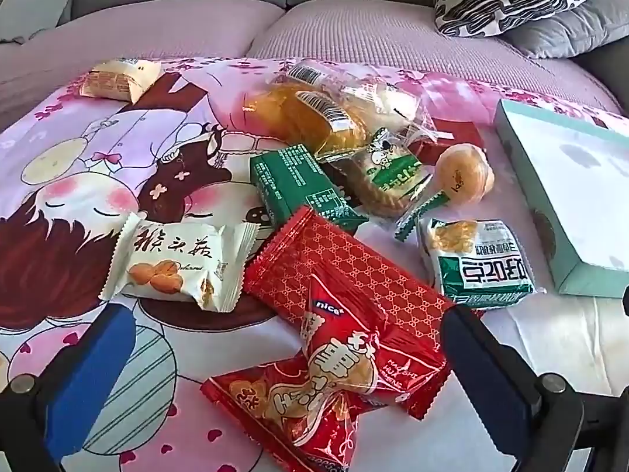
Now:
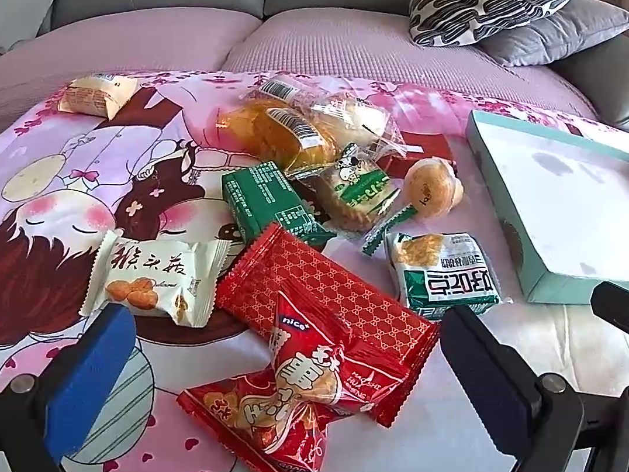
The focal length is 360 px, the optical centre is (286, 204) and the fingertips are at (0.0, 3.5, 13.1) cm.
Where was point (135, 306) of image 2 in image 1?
[158, 290]
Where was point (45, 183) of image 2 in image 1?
[66, 166]
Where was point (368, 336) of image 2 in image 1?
[403, 323]
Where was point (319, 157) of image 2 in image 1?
[350, 141]
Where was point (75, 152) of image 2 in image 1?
[97, 135]
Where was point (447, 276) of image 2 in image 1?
[481, 263]
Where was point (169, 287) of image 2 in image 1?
[195, 270]
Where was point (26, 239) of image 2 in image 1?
[45, 222]
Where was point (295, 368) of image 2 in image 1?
[330, 355]
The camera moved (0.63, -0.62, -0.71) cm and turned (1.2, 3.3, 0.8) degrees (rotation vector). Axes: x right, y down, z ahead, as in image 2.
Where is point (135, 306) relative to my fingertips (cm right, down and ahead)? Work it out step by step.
In image 1: (158, 290)
Lens distortion: too large to triangulate
Estimated depth ≈ 17.9 cm
Right of the camera ≈ -8.2 cm
Down from the camera ≈ 5.5 cm
Offset = (right, down, depth) - fingertips = (-8.2, 5.5, 17.9) - (0.0, 3.5, 13.1) = (-8.2, 2.0, 4.8) cm
Would closing now pinch that exact spot? no
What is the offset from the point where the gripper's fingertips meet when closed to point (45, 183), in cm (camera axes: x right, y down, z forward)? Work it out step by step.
In image 1: (66, 166)
Lens distortion: too large to triangulate
Estimated depth ≈ 25.6 cm
Right of the camera ≈ -20.4 cm
Down from the camera ≈ -1.8 cm
Offset = (right, down, depth) - fingertips = (-20.4, -1.8, 25.6) - (0.0, 3.5, 13.1) = (-20.4, -5.3, 12.5) cm
Would closing now pinch that exact spot? no
